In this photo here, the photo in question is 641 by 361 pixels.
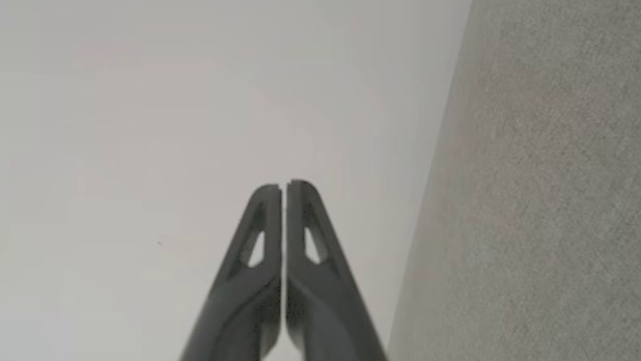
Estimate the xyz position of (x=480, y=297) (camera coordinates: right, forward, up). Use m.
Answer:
(0.097, 0.325, -0.070)

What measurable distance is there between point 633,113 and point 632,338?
0.082 metres

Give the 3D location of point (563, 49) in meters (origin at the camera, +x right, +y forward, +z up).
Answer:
(0.107, 0.232, 0.059)

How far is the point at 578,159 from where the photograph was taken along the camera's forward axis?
0.223 meters

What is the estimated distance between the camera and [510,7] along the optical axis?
0.281 metres

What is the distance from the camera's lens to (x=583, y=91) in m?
0.218

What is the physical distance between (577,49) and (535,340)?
13.8 centimetres

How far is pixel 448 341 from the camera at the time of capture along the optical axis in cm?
38.4

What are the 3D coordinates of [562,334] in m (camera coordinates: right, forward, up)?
(0.106, 0.237, -0.067)

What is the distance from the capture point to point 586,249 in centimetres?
22.0

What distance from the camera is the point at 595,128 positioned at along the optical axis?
211mm

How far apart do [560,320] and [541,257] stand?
2.9cm

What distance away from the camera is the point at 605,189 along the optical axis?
0.207 metres

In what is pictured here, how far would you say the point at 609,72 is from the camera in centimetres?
20.3

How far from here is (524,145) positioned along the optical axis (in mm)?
268
